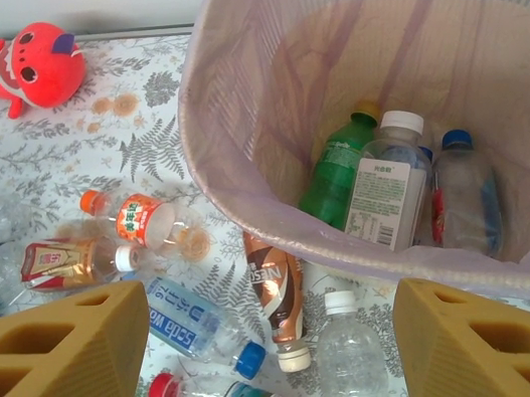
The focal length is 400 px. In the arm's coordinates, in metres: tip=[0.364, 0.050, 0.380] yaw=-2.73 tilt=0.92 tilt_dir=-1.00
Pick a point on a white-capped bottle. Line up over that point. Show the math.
White-capped bottle: pixel (351, 361)
Where the gripper would land: (340, 334)
Gap right in the image ≈ 0.009 m
Gap up in the image ≈ -0.025 m
Image right, in the arm's axes = (cos(yaw), sin(yaw)) = (cos(-2.73), sin(-2.73)) = (-0.916, -0.400)
Image up, in the arm's axes = (-sin(yaw), cos(yaw)) = (0.400, -0.916)
Move = gap right * image right + gap up * image up = 0.009 * (-0.916, -0.400) + (-0.025) * (0.400, -0.916) = (-0.018, 0.019) m
Goal = tip + move = (0.364, 0.050) + (-0.018, 0.019) = (0.346, 0.069) m
Distance to move = sqrt((-0.018)^2 + 0.019^2) = 0.026 m
Lined up before the move (within 0.02 m)? 0.026 >= 0.02, so no
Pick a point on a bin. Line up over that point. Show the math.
Bin: pixel (450, 19)
Where the gripper would land: (340, 334)
Gap right in the image ≈ 0.119 m
Gap up in the image ≈ 0.240 m
Image right, in the arm's axes = (cos(yaw), sin(yaw)) = (cos(-2.73), sin(-2.73)) = (-0.916, -0.400)
Image up, in the arm's axes = (-sin(yaw), cos(yaw)) = (0.400, -0.916)
Move = gap right * image right + gap up * image up = 0.119 * (-0.916, -0.400) + 0.240 * (0.400, -0.916) = (-0.013, -0.267) m
Goal = tip + move = (0.364, 0.050) + (-0.013, -0.267) = (0.351, -0.217) m
Distance to move = sqrt((-0.013)^2 + (-0.267)^2) = 0.267 m
Lined up before the move (within 0.02 m)? 0.267 >= 0.02, so no
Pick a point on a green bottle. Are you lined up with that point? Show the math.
Green bottle: pixel (326, 198)
Where the gripper would land: (340, 334)
Gap right in the image ≈ -0.003 m
Gap up in the image ≈ 0.131 m
Image right, in the arm's axes = (cos(yaw), sin(yaw)) = (cos(-2.73), sin(-2.73)) = (-0.916, -0.400)
Image up, in the arm's axes = (-sin(yaw), cos(yaw)) = (0.400, -0.916)
Move = gap right * image right + gap up * image up = -0.003 * (-0.916, -0.400) + 0.131 * (0.400, -0.916) = (0.055, -0.119) m
Goal = tip + move = (0.364, 0.050) + (0.055, -0.119) = (0.419, -0.069) m
Distance to move = sqrt(0.055^2 + (-0.119)^2) = 0.131 m
Lined up (within 0.02 m)? 0.131 >= 0.02, so no
